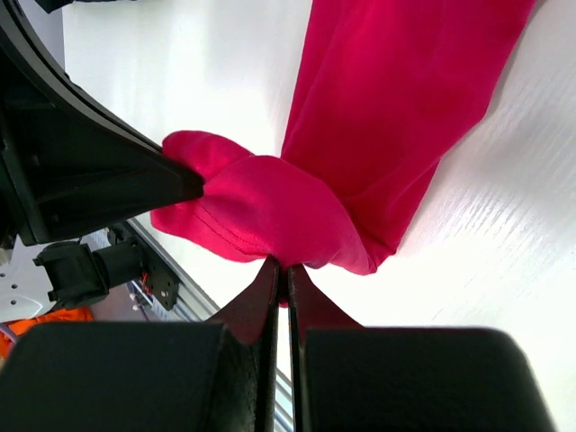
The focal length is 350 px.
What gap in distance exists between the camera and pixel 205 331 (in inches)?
1.30

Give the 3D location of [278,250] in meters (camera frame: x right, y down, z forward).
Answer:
(-0.004, 0.013, 0.134)

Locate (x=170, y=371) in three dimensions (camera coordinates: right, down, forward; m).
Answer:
(-0.010, 0.014, 0.031)

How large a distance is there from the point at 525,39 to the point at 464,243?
0.123 meters

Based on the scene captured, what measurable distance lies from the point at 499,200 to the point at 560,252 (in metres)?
0.043

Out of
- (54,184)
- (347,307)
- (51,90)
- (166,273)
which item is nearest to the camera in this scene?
(51,90)

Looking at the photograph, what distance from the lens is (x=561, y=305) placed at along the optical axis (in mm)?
206

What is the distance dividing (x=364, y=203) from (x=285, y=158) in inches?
3.18

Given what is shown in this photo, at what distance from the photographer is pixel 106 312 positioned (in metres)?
0.742

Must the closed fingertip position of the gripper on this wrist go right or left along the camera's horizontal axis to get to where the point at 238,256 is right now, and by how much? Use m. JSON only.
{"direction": "left", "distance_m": 0.022}

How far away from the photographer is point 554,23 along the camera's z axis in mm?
177

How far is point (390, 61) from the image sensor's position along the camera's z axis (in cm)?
22.5

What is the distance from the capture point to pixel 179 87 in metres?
0.392

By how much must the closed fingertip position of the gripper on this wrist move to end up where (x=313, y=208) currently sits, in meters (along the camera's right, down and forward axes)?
(0.014, -0.021, 0.011)

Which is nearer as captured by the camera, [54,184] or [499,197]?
[54,184]

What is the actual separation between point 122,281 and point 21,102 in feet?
1.437

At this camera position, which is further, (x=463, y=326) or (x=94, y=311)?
(x=94, y=311)

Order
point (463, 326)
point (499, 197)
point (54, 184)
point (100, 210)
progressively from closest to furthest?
point (54, 184) → point (100, 210) → point (499, 197) → point (463, 326)

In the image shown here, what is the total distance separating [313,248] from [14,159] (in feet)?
0.395

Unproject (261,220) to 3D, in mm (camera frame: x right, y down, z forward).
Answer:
(-12, 2, 147)

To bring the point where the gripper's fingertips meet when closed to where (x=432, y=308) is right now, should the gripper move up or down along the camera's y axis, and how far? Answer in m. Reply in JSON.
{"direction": "down", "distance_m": 0.051}

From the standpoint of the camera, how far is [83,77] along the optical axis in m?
0.545

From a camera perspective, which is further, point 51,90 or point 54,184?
point 54,184

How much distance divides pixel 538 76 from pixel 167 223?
219 millimetres

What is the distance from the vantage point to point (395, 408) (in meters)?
0.029

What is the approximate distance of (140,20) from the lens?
0.408m

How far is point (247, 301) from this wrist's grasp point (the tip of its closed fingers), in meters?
0.060
